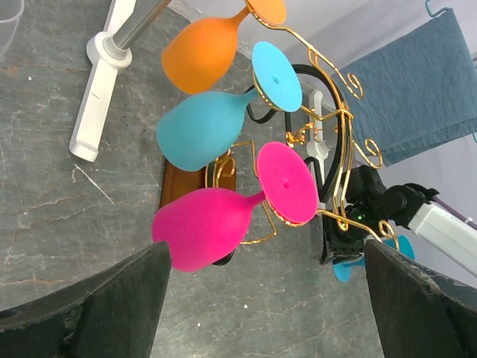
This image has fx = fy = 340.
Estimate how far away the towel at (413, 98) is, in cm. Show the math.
True span ~ 20.8 cm
Endpoints: (392, 42), (432, 147)
Apparent span = sqrt((432 - 392)**2 + (147 - 42)**2) = 112 px
Distance from the camera = focal length * true span / apparent span = 340 * 20.8 / 112 = 63.1 cm
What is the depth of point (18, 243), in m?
0.37
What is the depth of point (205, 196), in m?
0.34
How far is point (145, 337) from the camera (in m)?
0.12
